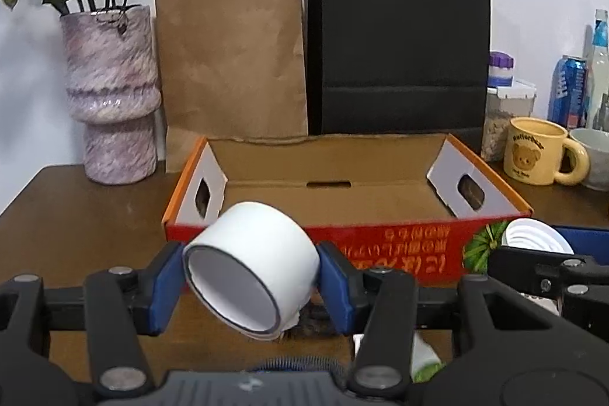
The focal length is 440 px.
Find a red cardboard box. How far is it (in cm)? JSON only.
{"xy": [418, 206], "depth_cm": 50.5}
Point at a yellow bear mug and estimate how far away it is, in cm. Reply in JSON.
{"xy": [535, 148], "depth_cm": 52.4}
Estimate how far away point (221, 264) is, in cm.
13.5
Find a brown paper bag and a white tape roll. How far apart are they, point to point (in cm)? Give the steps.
Brown paper bag: pixel (230, 45), depth ≈ 58.8 cm
White tape roll: pixel (253, 266), depth ≈ 12.5 cm
Offset in the image plane ≈ 17.4 cm
Depth offset = 58.8 - 12.5 = 46.3 cm
Distance = √(offset in the image plane² + depth offset²) = √(17.4² + 46.3²) = 49.5 cm
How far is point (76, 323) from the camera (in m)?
0.094
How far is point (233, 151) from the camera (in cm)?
56.1
